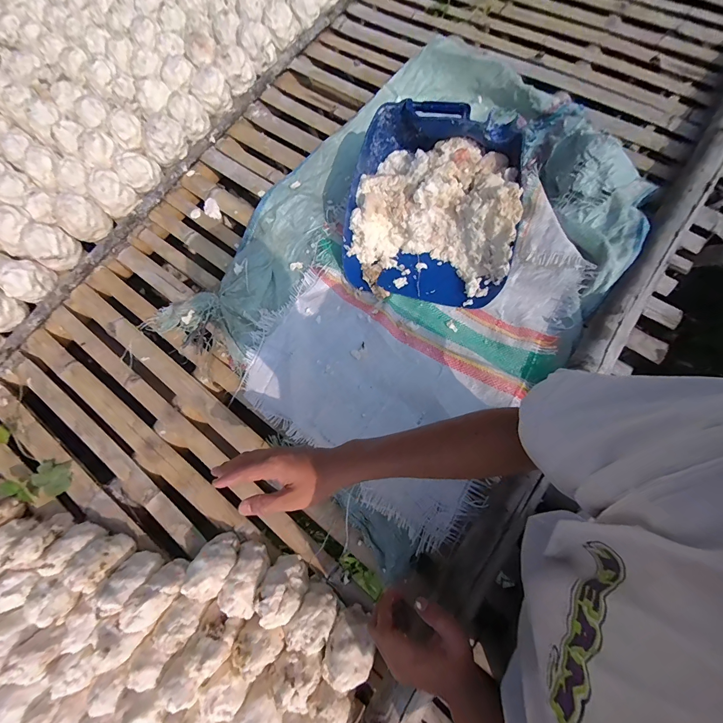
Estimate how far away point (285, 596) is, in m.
0.482
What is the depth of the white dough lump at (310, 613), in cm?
50.0
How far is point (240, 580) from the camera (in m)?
0.501
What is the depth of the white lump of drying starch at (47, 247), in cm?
72.9
